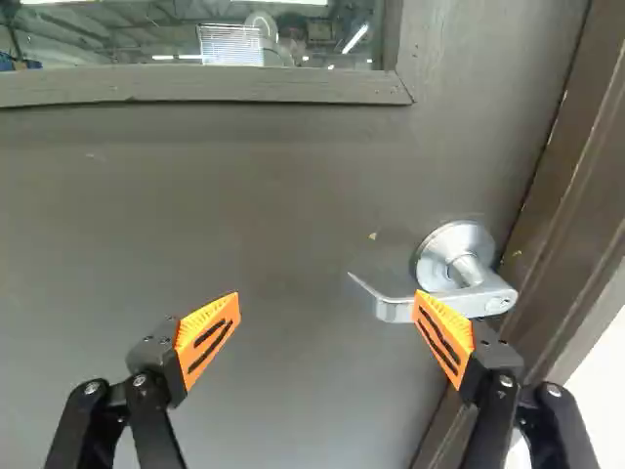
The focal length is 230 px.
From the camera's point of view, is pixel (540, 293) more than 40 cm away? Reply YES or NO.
NO.

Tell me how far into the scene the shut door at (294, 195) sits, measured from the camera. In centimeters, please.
20.0

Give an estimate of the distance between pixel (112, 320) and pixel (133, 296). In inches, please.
1.6

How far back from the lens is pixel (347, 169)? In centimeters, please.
19.6

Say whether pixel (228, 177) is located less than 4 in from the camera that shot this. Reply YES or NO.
NO.

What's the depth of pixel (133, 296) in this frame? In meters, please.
0.222

